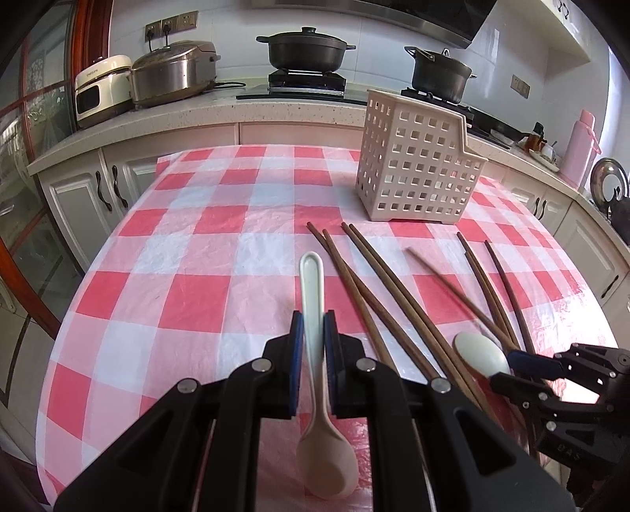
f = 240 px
Find the basket. Give the pixel, then the depth in mm. Answer: (417, 173), 239 mm
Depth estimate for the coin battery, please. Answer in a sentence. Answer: I can't see the coin battery here.
What's the 3D distance pixel (482, 268) to pixel (183, 254)? Answer in a sentence. Answer: The distance is about 334 mm.
